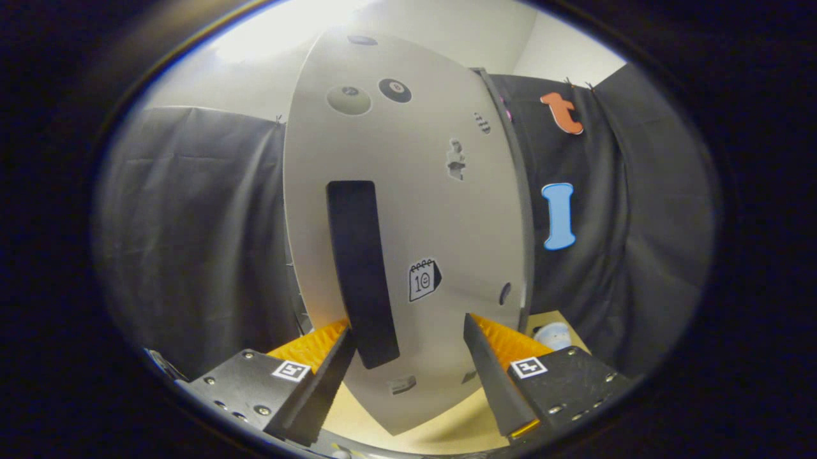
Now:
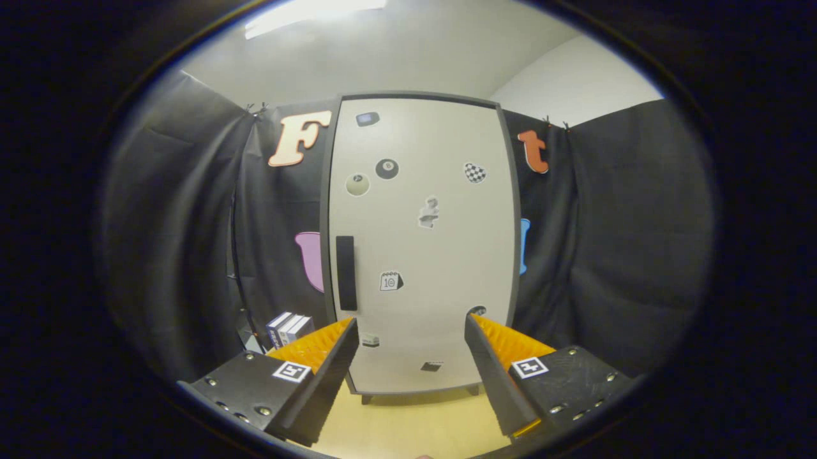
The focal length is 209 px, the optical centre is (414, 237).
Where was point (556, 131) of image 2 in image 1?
[581, 92]
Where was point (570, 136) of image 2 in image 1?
[597, 95]
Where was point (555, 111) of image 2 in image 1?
[574, 72]
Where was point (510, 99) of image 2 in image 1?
[533, 65]
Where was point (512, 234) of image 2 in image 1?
[520, 193]
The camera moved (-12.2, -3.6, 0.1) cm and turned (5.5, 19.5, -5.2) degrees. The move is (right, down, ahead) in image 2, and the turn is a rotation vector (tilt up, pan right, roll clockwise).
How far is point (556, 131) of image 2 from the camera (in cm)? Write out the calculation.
Same point in image 1: (581, 92)
Lens distortion: too large to triangulate
Estimated depth ≈ 90.4 cm
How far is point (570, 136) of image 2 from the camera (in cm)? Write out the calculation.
Same point in image 1: (597, 95)
Lens distortion: too large to triangulate
Estimated depth ≈ 89.3 cm
